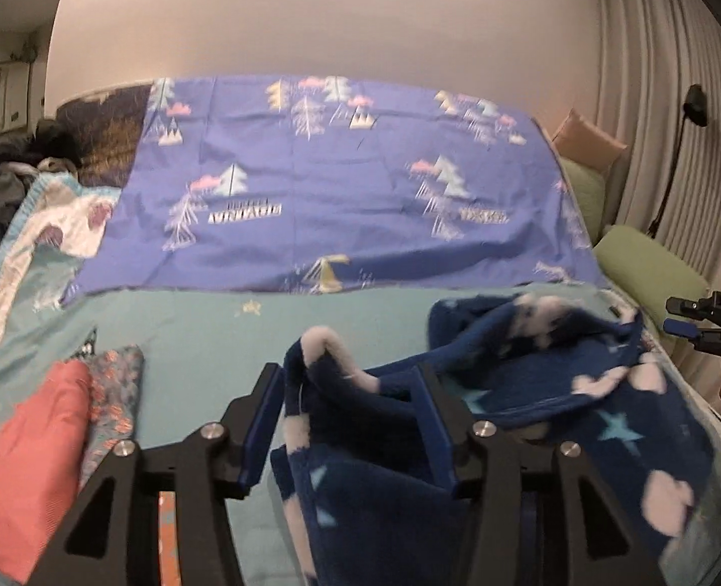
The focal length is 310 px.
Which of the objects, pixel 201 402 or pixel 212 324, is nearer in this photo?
pixel 201 402

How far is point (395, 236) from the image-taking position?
2.015ft

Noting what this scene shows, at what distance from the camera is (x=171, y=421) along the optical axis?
219 millimetres

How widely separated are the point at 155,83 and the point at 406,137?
835mm

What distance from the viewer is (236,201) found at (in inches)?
25.08

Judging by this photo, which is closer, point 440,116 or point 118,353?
point 118,353

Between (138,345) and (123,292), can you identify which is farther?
(123,292)

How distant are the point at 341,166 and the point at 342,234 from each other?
0.251 meters

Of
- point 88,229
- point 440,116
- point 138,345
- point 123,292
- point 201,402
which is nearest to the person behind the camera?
point 201,402

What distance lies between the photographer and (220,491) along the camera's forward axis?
5.9 centimetres

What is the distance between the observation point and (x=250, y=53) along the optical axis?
0.762 meters

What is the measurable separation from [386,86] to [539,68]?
77.1 centimetres

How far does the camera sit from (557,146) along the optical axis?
1004mm

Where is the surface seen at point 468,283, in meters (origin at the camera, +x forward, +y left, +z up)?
(0.604, -0.221, 0.019)

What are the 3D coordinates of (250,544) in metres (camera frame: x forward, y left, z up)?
(0.135, 0.066, -0.156)

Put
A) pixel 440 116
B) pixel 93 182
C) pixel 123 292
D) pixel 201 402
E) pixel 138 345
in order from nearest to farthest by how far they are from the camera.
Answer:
1. pixel 201 402
2. pixel 138 345
3. pixel 123 292
4. pixel 93 182
5. pixel 440 116

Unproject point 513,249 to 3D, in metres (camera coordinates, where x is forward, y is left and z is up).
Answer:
(0.714, -0.390, 0.111)

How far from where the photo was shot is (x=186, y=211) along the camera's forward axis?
60.3 centimetres

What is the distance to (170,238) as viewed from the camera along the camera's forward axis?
0.551 meters

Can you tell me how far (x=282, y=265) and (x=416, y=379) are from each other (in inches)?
17.52

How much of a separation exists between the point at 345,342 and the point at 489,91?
47.92 inches

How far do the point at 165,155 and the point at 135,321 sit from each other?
0.620m

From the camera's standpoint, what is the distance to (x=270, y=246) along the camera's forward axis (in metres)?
0.548
